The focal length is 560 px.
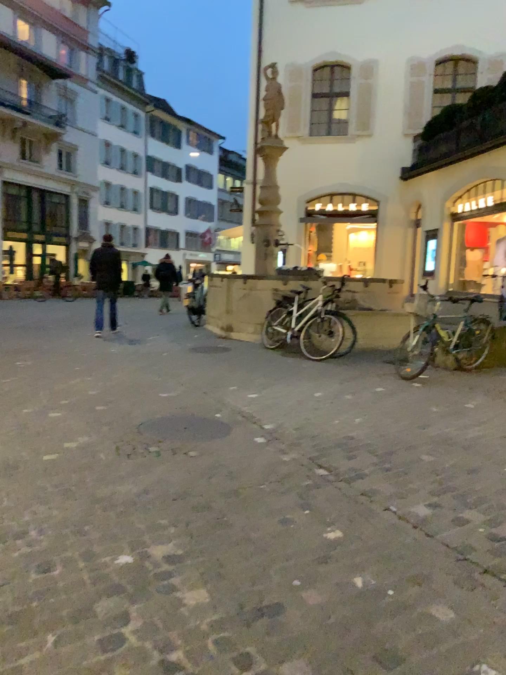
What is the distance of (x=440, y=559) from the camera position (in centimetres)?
256

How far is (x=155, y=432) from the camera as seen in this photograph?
4.29 m

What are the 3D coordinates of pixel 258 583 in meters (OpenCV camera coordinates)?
(0.03, 1.04, 2.29)

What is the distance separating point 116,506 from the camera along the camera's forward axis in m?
2.94

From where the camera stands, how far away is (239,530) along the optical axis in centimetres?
276

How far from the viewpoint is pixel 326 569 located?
2.43 metres

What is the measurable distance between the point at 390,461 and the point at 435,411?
1346 mm

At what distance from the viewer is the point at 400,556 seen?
8.44ft

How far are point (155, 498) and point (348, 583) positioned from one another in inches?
47.2

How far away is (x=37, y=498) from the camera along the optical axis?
2.99m

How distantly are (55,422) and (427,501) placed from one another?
2.82 metres

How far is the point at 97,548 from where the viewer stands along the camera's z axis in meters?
2.50

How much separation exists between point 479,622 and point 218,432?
255cm

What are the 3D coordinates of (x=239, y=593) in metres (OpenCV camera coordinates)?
(-0.05, 1.04, 2.21)

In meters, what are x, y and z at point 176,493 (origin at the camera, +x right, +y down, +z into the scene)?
(-0.43, 0.92, 3.16)

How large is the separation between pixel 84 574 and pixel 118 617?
33cm

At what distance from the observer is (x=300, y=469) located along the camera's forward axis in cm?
365
